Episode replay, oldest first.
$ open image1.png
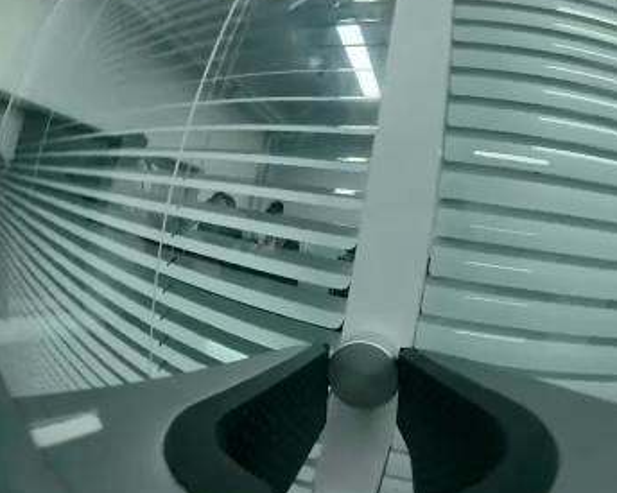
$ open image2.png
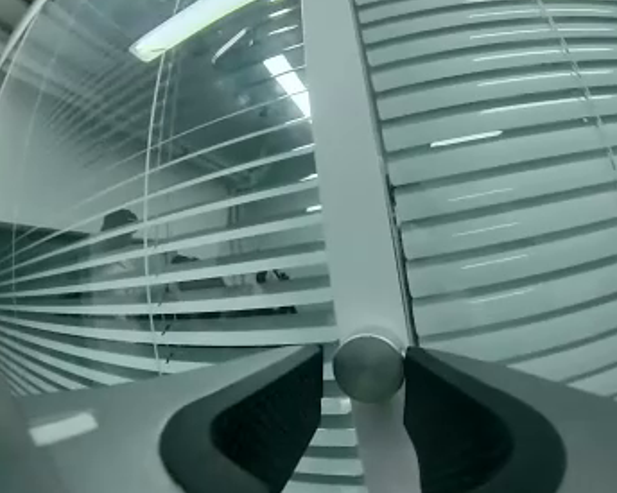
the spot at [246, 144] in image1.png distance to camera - 19 cm
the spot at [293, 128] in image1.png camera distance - 17 cm
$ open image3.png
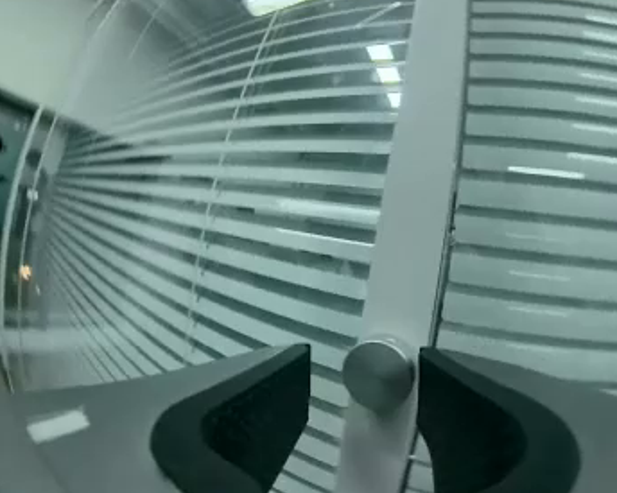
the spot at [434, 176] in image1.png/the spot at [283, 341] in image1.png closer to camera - the spot at [434, 176] in image1.png
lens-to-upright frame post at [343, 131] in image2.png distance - 13 cm
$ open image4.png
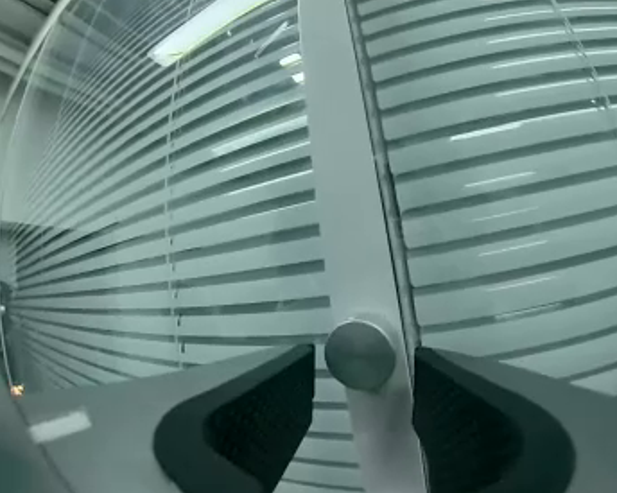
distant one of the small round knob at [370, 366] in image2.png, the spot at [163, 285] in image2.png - the spot at [163, 285] in image2.png
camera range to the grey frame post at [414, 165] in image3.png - 12 cm
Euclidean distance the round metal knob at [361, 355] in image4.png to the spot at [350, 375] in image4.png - 1 cm
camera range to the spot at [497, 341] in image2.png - 13 cm
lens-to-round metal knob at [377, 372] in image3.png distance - 11 cm
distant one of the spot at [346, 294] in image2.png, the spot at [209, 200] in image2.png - the spot at [209, 200] in image2.png
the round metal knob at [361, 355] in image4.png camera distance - 11 cm
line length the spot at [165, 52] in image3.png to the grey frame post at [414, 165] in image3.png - 46 cm
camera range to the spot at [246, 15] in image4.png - 21 cm
